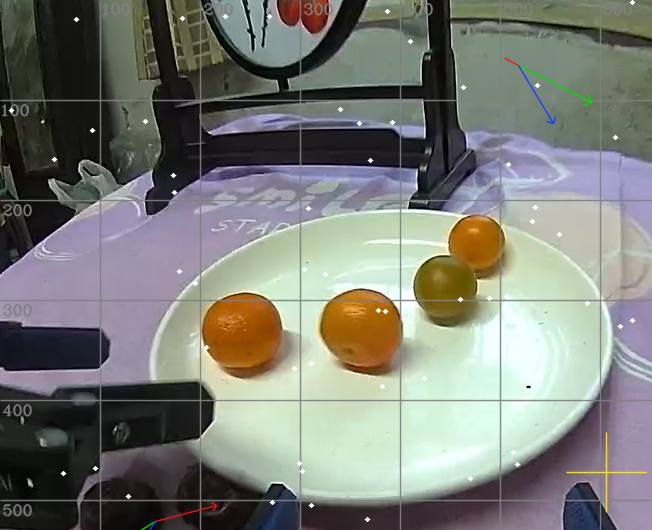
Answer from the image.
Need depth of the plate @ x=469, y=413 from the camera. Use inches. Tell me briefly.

8.9 in or so.

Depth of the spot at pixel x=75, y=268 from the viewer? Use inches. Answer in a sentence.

The spot at pixel x=75, y=268 sits about 18.9 in away.

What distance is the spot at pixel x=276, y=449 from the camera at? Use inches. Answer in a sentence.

It's about 8.9 in away.

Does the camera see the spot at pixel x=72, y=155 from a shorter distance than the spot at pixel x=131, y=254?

No

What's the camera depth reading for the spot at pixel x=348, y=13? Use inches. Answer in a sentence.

Its depth is about 15.0 in.

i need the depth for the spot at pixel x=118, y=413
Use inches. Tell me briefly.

Roughly 4.7 in.

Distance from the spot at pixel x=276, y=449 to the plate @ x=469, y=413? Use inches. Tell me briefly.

Around 3.8 in, point to point.

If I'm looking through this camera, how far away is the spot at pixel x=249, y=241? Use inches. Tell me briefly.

Somewhere near 16.9 in.

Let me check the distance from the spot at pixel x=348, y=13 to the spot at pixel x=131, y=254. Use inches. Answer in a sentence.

That's roughly 11.8 in.

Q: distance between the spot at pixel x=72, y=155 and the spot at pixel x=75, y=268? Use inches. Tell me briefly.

About 48.4 in, straight-line.

